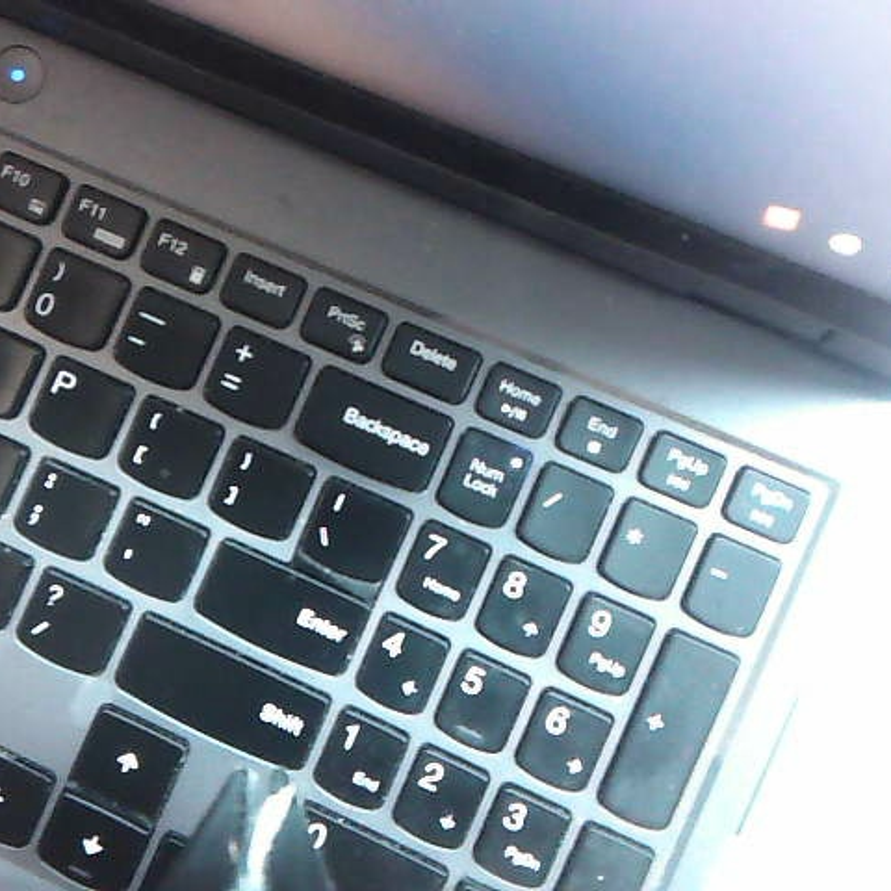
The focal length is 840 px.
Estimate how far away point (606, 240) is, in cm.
14.8
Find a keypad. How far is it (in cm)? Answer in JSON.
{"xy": [286, 520], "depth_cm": 15.9}
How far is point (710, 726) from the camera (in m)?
0.15
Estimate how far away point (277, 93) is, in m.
0.15
